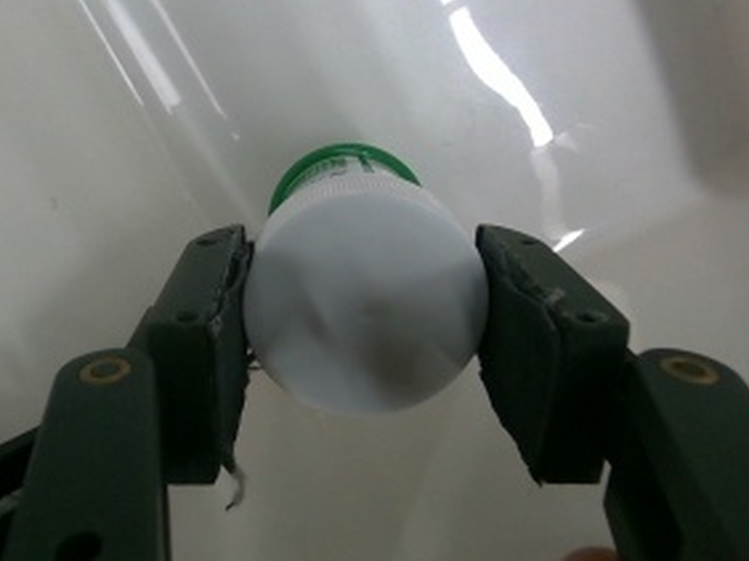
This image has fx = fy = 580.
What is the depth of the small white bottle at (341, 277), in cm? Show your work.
Real size ≈ 3.7 cm
Edge pixels: (248, 277), (484, 277)
Size in the image = 484 − 248 = 236 px
Distance from the camera = focal length × real size ÷ size in the image = 580 × 3.7 ÷ 236 = 9.1 cm
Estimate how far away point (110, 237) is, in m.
0.174
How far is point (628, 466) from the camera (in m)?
0.069
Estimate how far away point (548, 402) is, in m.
0.074
